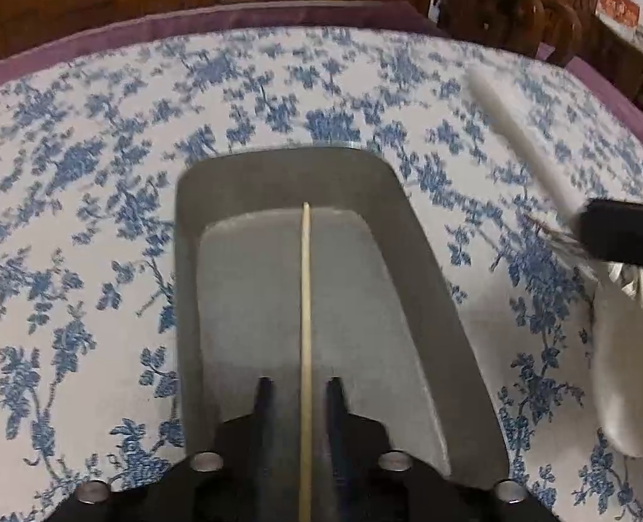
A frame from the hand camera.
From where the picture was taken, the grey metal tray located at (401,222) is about 8.3 inches away.
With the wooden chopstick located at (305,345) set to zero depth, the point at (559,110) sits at 9.9 inches.
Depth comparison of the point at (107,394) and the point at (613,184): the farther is the point at (613,184).
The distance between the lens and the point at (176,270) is 6.5 inches.
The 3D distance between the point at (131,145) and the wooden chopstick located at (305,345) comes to 9.4 inches.
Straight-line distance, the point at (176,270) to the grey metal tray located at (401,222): 4.9 inches.
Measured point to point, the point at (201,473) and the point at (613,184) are 19.8 inches apart.
